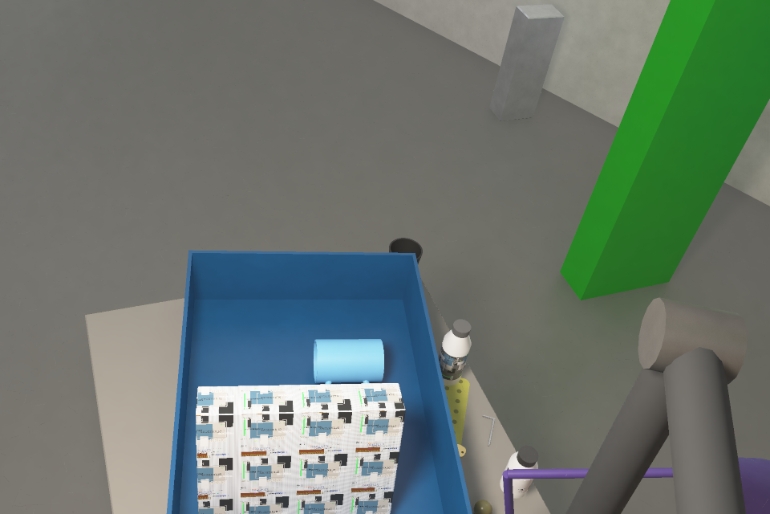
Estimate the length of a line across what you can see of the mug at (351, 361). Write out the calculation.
Physical size ≈ 11.5 cm
Opposite edges: (314, 361), (383, 361)
Size in the image = 383 − 314 = 69 px
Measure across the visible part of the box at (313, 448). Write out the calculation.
Physical size ≈ 27.3 cm
Opposite edges: (196, 448), (399, 448)
Size in the image = 399 − 196 = 203 px
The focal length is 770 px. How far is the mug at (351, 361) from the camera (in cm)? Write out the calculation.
Distance = focal length × physical size / size in the image = 770 × 11.5 / 69 = 128.3 cm
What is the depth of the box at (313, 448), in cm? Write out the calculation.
Distance = focal length × physical size / size in the image = 770 × 27.3 / 203 = 103.6 cm
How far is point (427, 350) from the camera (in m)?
1.269
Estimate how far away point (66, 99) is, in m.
3.083
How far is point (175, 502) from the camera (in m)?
1.034
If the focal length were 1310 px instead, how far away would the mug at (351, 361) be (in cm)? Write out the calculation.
Distance = focal length × physical size / size in the image = 1310 × 11.5 / 69 = 218.3 cm
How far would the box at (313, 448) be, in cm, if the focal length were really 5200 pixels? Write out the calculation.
Distance = focal length × physical size / size in the image = 5200 × 27.3 / 203 = 699.3 cm
